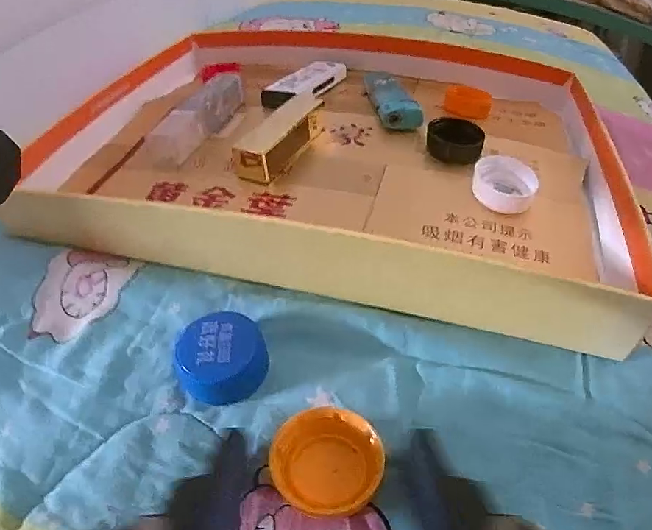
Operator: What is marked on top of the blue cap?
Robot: It has small pale printed writing on it.
Operator: Work out how far the blue cap at <221, 358> is from the camera's viewpoint. Answer in cm.
Robot: 13.2
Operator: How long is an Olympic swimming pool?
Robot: An Olympic swimming pool is 50 metres long.
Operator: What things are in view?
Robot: There is a shallow box holding lighters, a small gold box and some caps, with a blue cap and an orange cap on the cloth in front of it.
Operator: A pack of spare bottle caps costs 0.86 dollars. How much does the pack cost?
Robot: The pack costs 0.86 dollars.
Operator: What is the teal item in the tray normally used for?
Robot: Lighting a flame.
Operator: Report the depth value at the shallow orange-rimmed box at <340, 268>. Answer in cm.
Robot: 15.0
Operator: How far away from the viewer does the gold box at <277, 146> sit? Answer in cm.
Robot: 21.1
